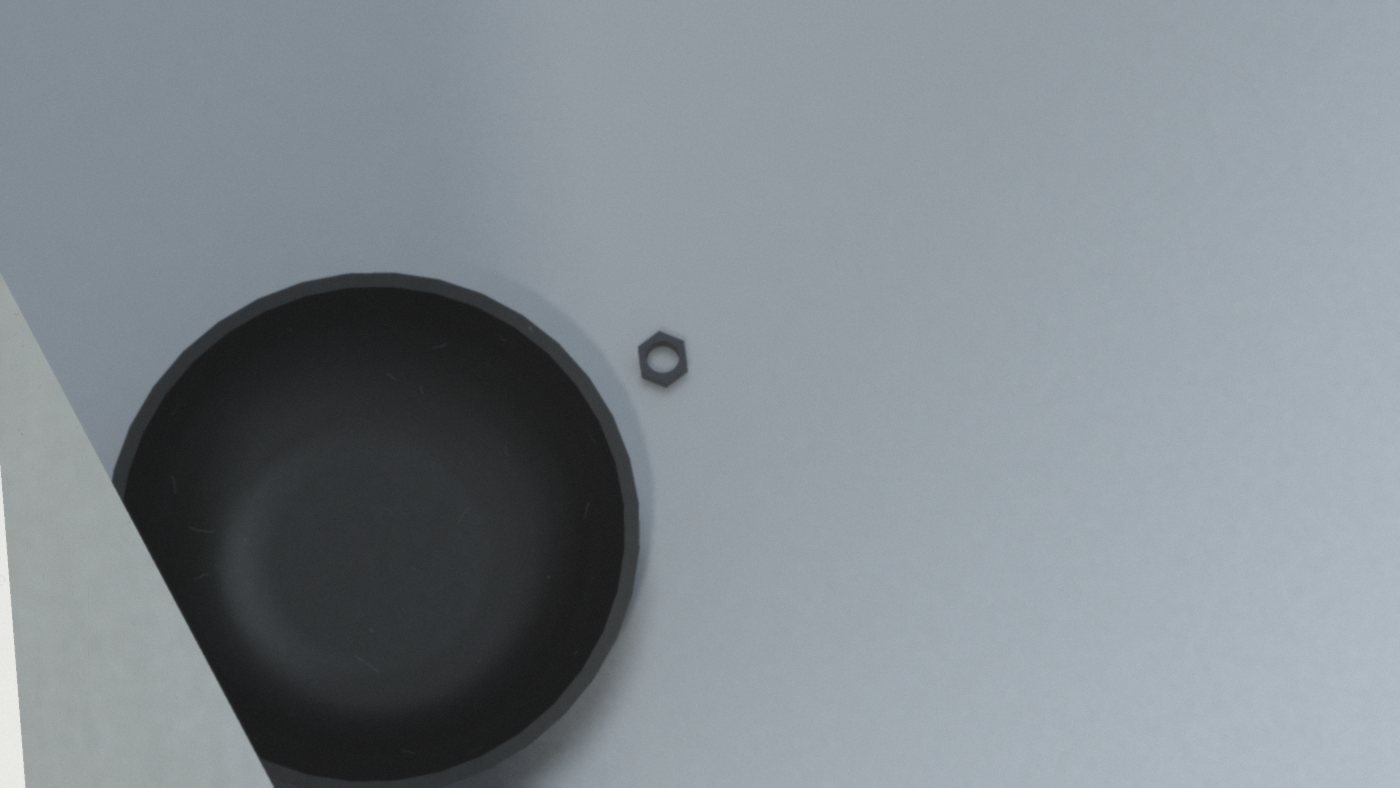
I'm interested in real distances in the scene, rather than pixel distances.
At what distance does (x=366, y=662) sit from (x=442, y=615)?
0.059 feet

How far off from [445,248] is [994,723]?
0.150 meters

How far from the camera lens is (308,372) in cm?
106.6

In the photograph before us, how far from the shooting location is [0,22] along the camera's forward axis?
1096 millimetres

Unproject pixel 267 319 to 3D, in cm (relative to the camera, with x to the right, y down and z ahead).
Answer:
(-8.7, -1.5, 105.4)

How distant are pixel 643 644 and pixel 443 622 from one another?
0.041 m

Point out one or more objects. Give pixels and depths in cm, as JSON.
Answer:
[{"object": "nut", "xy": [662, 342], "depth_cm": 107.7}]

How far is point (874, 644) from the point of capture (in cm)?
106.6

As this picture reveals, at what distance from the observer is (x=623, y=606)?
3.406ft

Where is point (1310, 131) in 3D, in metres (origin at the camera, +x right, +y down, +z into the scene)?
(0.127, -0.055, 1.090)

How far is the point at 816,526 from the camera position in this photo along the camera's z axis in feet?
3.516

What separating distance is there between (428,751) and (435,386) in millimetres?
77

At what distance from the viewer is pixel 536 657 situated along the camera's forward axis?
1053 millimetres

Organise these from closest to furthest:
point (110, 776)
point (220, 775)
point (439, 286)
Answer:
point (110, 776), point (220, 775), point (439, 286)

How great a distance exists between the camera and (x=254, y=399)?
41.91 inches

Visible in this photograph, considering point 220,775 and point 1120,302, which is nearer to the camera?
point 220,775

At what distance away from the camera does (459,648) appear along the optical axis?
1062 mm

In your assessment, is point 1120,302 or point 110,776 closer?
point 110,776
